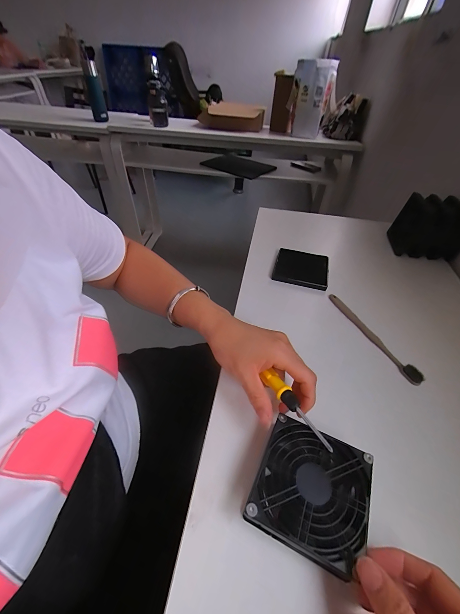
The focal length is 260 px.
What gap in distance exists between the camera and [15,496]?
0.18 meters

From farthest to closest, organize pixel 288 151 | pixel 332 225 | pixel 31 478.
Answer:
pixel 288 151 > pixel 332 225 > pixel 31 478

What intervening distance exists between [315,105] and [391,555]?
4.714 feet

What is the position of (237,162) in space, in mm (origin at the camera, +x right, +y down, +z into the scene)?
(43, -806, 1475)

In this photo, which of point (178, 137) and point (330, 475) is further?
point (178, 137)

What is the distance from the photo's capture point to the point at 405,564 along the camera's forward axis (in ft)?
0.64

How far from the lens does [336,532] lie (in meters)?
0.21

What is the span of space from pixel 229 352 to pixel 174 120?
1.47 m

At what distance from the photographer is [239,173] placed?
1.31 m

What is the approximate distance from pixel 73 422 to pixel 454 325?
2.023ft

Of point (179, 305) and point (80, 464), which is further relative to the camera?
point (179, 305)

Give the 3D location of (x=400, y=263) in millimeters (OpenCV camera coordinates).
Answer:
(360, -91, 555)

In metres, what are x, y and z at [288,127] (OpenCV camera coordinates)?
(0.283, -0.875, 1.285)

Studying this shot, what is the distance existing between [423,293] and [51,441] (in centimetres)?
63.4

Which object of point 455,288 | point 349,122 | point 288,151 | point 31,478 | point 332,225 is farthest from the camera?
point 288,151

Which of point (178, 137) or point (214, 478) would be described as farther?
point (178, 137)

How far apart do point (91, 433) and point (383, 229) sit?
688mm

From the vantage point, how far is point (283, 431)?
0.853ft

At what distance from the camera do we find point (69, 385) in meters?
0.23

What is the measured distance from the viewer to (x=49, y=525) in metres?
0.21

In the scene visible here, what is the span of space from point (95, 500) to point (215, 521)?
185 millimetres

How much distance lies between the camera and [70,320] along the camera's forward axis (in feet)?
0.83

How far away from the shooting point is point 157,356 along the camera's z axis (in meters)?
0.64
